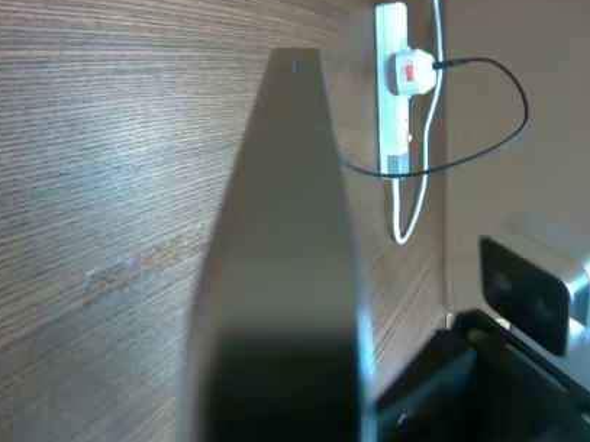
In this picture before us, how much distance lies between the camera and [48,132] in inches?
7.63

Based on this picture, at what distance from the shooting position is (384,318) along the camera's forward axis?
0.61m

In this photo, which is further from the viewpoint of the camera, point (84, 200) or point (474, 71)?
point (474, 71)

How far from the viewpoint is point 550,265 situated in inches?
6.03

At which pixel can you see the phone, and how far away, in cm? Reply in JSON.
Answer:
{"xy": [284, 247], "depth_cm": 5.4}

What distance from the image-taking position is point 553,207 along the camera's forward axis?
0.83 meters

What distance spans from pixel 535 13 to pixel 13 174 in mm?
830

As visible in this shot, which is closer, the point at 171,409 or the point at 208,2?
the point at 171,409

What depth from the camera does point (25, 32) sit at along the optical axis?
183mm

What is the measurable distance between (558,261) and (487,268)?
0.03 meters

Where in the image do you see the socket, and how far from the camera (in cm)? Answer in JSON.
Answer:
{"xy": [395, 90], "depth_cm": 53.3}

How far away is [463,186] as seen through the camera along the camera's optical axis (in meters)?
0.89

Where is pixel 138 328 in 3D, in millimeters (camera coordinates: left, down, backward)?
(81, 55, -242)

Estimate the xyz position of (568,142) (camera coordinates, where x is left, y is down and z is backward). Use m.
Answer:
(-0.463, -0.132, -0.792)

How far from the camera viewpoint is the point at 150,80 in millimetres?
241

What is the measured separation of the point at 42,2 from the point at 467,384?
23.7 centimetres

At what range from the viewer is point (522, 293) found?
170mm

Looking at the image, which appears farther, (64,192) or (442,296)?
(442,296)
